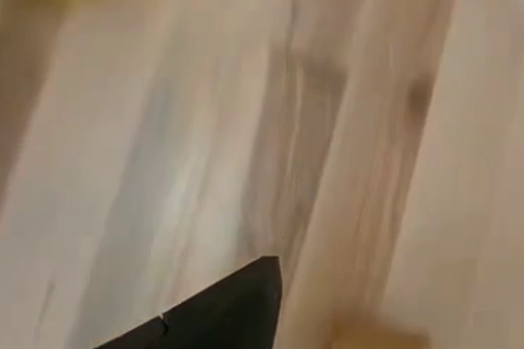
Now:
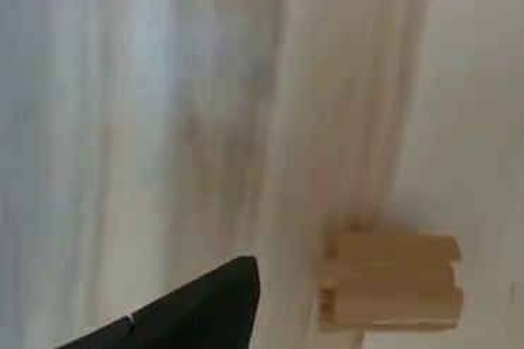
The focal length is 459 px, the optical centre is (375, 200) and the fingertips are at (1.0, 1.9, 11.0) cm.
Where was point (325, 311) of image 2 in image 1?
out of view
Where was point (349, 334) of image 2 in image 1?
out of view
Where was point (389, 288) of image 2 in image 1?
out of view
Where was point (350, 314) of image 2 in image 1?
out of view
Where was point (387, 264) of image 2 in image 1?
[378, 346]
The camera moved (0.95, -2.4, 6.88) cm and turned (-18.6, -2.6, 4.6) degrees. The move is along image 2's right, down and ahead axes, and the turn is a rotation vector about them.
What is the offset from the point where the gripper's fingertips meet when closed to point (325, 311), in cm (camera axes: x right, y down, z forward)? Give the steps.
Same point in image 1: out of view, so can't triangulate
Depth ≈ 14.2 cm
Right of the camera = (x - centre x) · depth / focal length = (325 - 375) · 14.2 / 459 = -1.5 cm
Down from the camera = (y - centre y) · depth / focal length = (311 - 200) · 14.2 / 459 = 3.4 cm
From the fingertips = (right, down, depth) - fingertips = (-1.5, 3.4, 14.2) - (1.0, 1.9, 11.0) = (-2.5, 1.5, 3.2) cm
Between the fingers? no
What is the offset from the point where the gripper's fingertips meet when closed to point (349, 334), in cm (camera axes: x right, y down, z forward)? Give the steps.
Same point in image 1: out of view, so can't triangulate
Depth ≈ 17.3 cm
Right of the camera = (x - centre x) · depth / focal length = (349 - 375) · 17.3 / 459 = -1.0 cm
Down from the camera = (y - centre y) · depth / focal length = (334 - 200) · 17.3 / 459 = 5.1 cm
From the fingertips = (right, down, depth) - fingertips = (-1.0, 5.1, 17.3) - (1.0, 1.9, 11.0) = (-2.0, 3.2, 6.3) cm
Between the fingers? no
